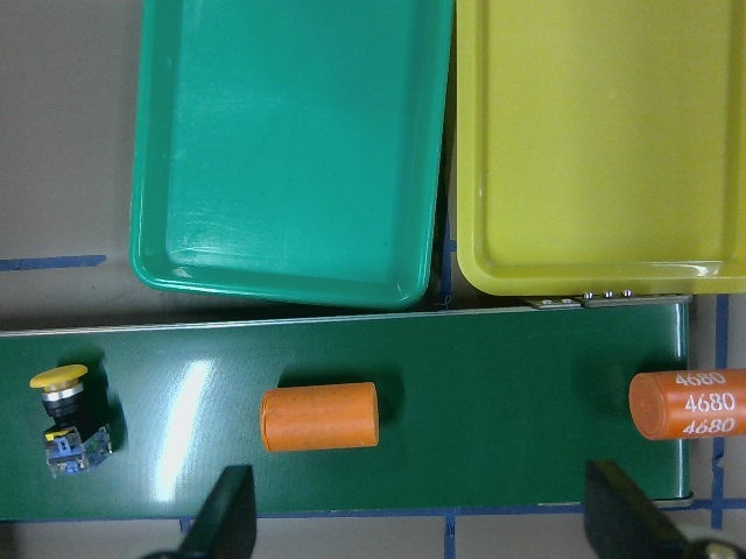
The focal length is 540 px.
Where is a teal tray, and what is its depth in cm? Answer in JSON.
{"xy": [291, 113], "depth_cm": 46.4}
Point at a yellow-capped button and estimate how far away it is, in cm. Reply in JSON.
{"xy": [61, 377], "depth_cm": 40.1}
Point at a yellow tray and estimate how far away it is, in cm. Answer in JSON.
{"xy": [602, 122], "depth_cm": 45.4}
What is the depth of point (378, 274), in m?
0.47
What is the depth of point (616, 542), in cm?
12.6
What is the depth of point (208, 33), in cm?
46.1
